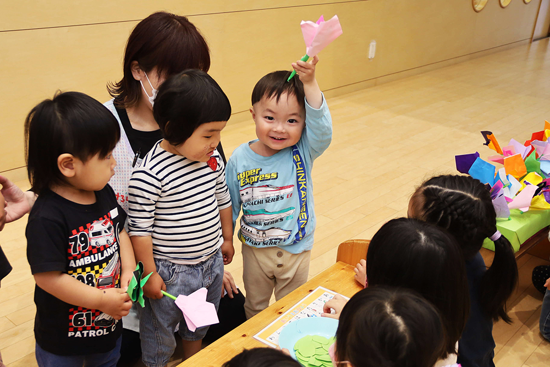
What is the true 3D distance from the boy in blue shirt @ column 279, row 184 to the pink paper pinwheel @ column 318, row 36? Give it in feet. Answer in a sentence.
My estimate is 1.6 feet.

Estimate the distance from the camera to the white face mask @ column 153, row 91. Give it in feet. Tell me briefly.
Close to 6.8 feet.

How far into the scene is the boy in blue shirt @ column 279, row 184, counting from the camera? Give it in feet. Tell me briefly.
Roughly 7.4 feet from the viewpoint.

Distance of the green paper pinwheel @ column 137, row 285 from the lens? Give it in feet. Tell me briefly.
Estimated at 6.2 feet.

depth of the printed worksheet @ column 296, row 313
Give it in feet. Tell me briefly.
Around 6.5 feet.

